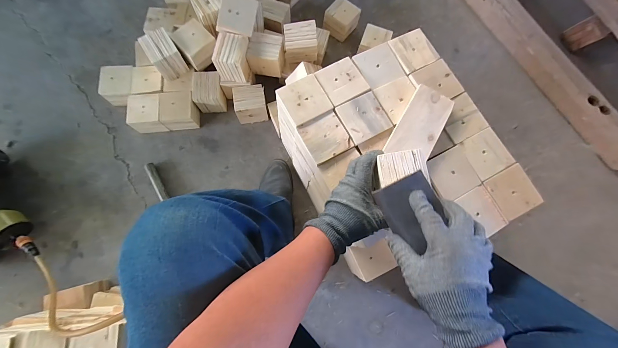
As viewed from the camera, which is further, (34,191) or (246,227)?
(34,191)

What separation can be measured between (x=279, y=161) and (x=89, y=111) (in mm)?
665

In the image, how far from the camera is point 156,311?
10.63 inches

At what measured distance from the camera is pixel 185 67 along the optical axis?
80.3 centimetres

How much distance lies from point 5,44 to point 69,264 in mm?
884

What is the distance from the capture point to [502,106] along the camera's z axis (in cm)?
94.5

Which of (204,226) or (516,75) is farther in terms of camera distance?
(516,75)

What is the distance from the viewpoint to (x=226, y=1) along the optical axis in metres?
0.686

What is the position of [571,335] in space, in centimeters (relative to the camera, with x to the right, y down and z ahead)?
(36.2, 22.2, 36.1)

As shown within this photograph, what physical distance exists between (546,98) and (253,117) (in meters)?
1.026

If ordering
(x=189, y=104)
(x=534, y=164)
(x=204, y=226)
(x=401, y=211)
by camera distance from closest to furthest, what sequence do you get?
1. (x=204, y=226)
2. (x=401, y=211)
3. (x=189, y=104)
4. (x=534, y=164)

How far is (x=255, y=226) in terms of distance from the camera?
1.290 feet

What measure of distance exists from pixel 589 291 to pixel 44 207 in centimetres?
169.9

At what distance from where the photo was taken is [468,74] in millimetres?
964

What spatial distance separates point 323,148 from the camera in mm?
527

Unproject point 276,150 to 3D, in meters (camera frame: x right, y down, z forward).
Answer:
(-0.105, -0.076, 0.838)

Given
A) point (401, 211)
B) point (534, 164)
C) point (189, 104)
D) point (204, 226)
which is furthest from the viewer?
point (534, 164)

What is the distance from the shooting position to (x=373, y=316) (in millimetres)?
743

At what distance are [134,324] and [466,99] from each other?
688 mm

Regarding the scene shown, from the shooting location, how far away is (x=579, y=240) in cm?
81.1

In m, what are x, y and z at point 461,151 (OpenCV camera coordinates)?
(0.320, -0.048, 0.551)

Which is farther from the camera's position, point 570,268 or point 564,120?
point 564,120

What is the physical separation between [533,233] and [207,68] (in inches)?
46.98
